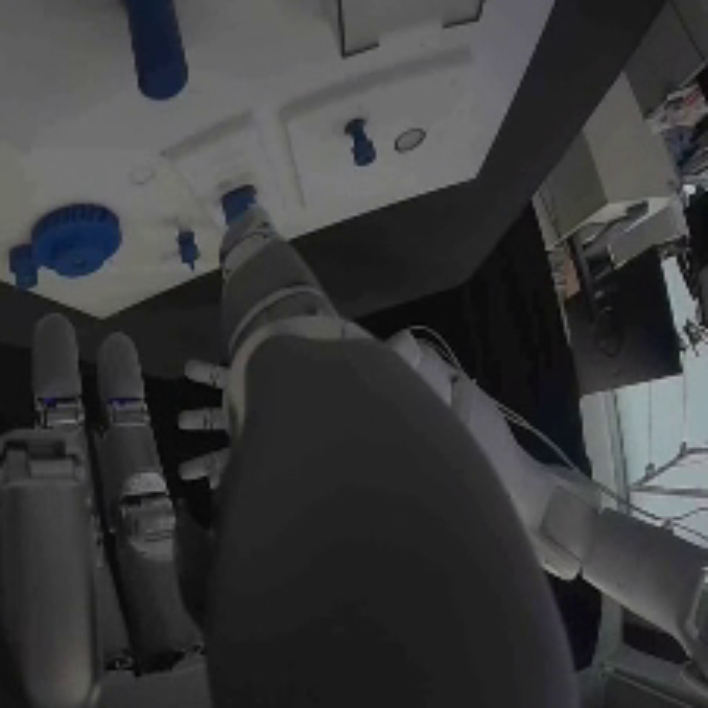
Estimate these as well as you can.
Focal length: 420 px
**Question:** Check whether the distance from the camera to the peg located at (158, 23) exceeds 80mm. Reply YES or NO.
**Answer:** YES

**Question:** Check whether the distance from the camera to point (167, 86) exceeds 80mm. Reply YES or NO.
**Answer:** YES

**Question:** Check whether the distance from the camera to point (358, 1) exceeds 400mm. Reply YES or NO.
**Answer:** NO

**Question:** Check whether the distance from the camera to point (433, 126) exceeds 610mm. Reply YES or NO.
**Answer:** NO

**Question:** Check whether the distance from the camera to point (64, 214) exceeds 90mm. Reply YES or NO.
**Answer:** YES

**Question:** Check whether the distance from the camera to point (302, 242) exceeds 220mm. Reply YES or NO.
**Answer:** YES

